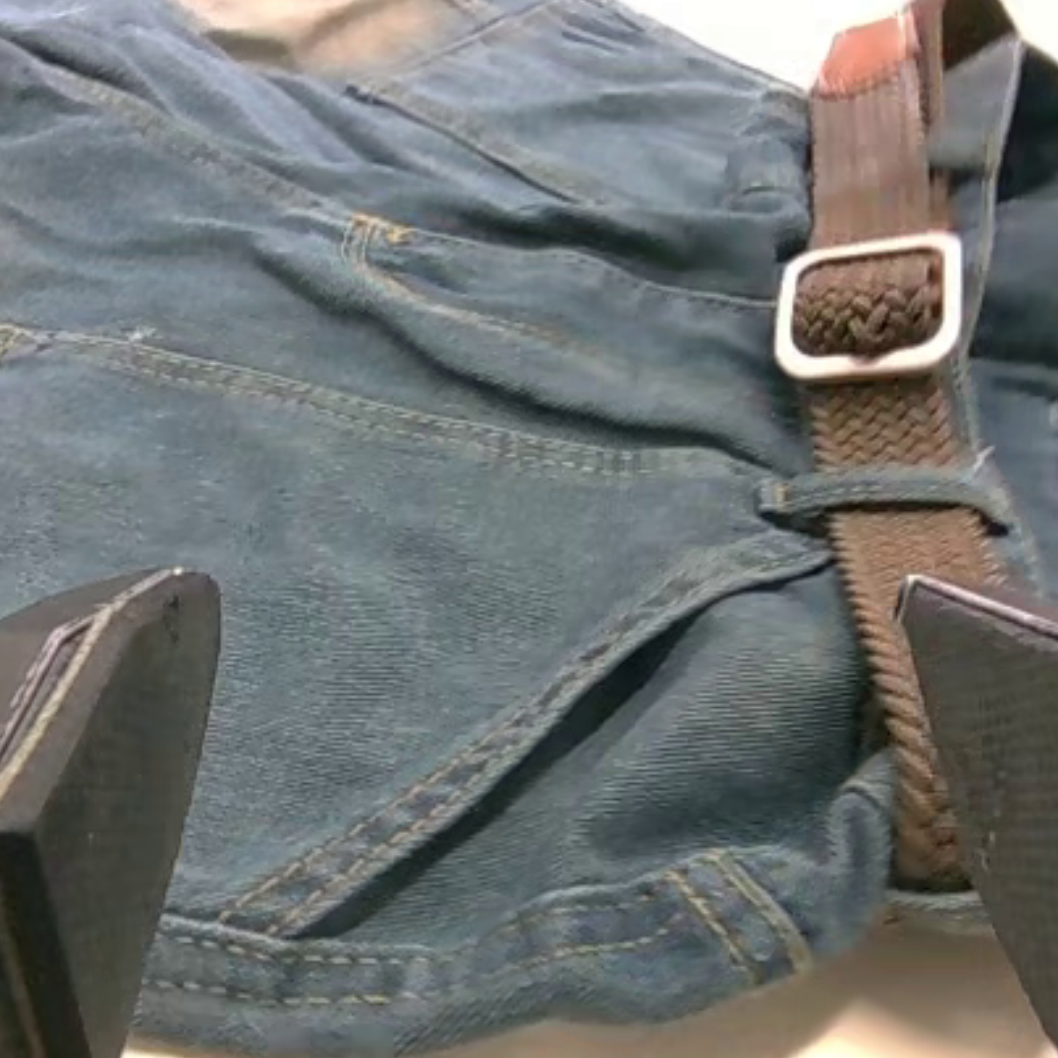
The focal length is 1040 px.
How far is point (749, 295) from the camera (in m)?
0.29
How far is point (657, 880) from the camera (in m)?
0.17
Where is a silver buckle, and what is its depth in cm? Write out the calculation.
Location: (841, 368)
Opposite edges: (776, 324), (963, 295)
Apparent span = sqrt((963 - 776)^2 + (324 - 295)^2) = 189 px
Physical span: about 4.4 cm
Distance from the camera = focal length * physical span / apparent span = 1040 * 4.4 / 189 = 24.2 cm
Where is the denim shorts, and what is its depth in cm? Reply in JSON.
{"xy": [347, 297], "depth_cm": 28.4}
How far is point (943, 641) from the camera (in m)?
0.10
